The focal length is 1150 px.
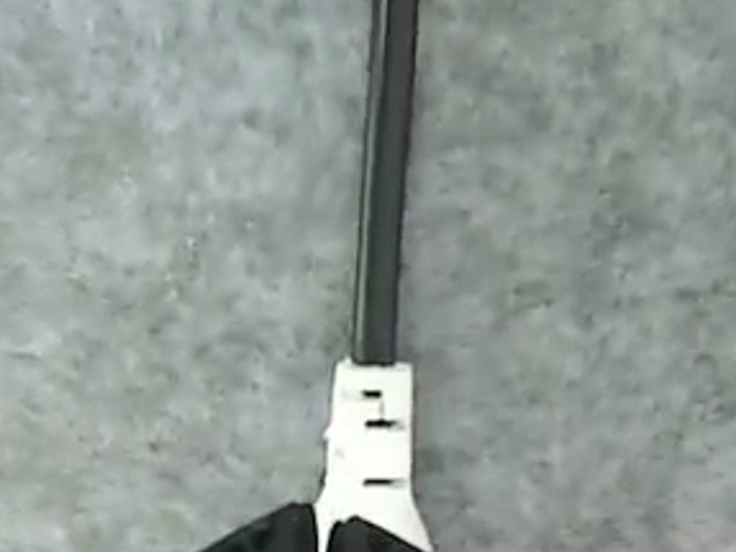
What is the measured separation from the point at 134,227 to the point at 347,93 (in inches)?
1.21

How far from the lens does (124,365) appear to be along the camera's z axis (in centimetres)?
14.7

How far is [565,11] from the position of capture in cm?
13.7

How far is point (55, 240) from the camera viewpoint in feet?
0.471

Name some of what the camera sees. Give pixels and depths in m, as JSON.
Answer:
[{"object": "plug", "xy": [373, 430], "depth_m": 0.140}]

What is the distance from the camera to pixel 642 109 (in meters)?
0.139

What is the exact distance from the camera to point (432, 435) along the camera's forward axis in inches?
5.83

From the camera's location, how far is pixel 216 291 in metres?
0.145

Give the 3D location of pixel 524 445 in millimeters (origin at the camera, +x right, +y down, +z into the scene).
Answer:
(20, 22, 148)

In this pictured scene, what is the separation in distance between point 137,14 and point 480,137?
0.042 m

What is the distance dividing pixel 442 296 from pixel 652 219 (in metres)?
0.028

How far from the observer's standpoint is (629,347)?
14.5cm

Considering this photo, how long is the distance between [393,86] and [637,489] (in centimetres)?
6.1

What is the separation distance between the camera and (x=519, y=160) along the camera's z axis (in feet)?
0.461

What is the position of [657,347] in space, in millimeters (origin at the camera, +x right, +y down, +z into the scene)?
(37, 9, 145)
